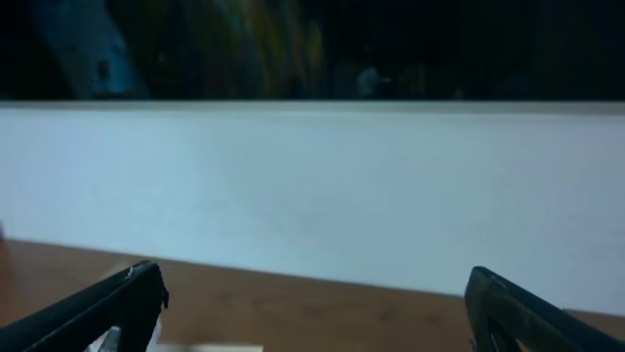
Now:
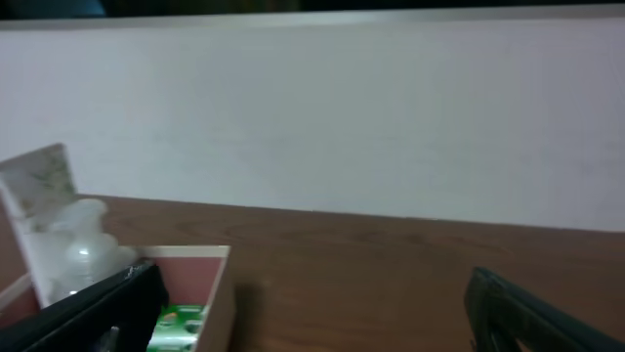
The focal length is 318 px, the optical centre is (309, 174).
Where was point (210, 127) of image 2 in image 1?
[240, 199]
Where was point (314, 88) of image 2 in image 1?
[336, 170]
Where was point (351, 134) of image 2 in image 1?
[370, 211]
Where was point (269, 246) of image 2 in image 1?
[292, 321]
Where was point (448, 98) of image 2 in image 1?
[463, 183]
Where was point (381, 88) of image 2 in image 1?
[398, 172]
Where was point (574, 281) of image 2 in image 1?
out of view
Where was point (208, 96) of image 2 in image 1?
[239, 172]
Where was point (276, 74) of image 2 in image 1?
[301, 156]
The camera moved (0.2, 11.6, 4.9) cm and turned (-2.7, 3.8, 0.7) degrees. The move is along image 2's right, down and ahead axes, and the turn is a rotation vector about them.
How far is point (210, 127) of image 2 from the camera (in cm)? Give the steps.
Match in image 1: (240, 199)
Lens distortion: small
Without the rotation = (240, 199) rotated by (2.7, -3.8, -0.7) degrees = (218, 185)
Parallax in y = 185 − 127 = 58 px
Pixels from centre = 185 − 174 = 11 px
Depth = (focal length × move down − pixels from centre × move ahead) / parallax = (318 × 11.6 − 11 × 4.9) / 58 = (3688.8 − 53.9) / 58 = 3634.9 / 58 = 62.7 cm
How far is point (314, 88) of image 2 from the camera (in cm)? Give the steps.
Match in image 1: (336, 170)
Lens distortion: small
Without the rotation = (336, 170) rotated by (2.7, -3.8, -0.7) degrees = (315, 155)
Parallax in y = 155 − 88 = 67 px
Pixels from centre = 155 − 174 = -19 px
Depth = (focal length × move down − pixels from centre × move ahead) / parallax = (318 × 11.6 − (-19) × 4.9) / 67 = (3688.8 − (-93.1)) / 67 = 3781.9 / 67 = 56.4 cm
